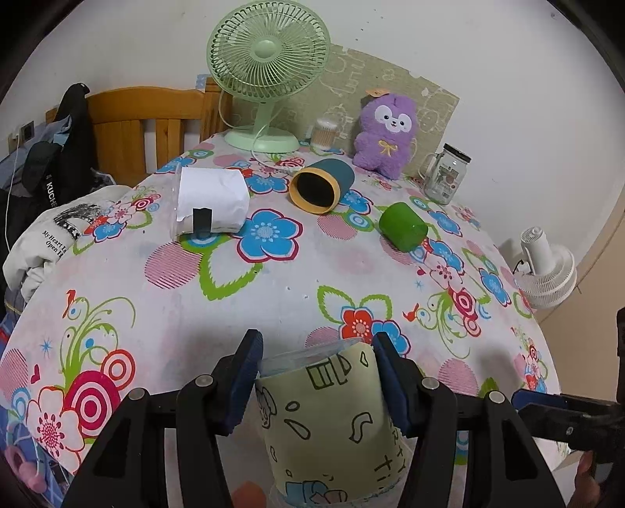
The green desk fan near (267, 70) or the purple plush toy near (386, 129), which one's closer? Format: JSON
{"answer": "green desk fan"}
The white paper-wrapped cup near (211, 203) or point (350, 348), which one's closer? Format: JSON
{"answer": "point (350, 348)"}
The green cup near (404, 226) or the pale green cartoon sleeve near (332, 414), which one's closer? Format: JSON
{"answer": "pale green cartoon sleeve"}
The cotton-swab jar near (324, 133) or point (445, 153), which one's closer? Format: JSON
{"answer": "point (445, 153)"}
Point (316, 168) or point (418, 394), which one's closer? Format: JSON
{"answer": "point (418, 394)"}
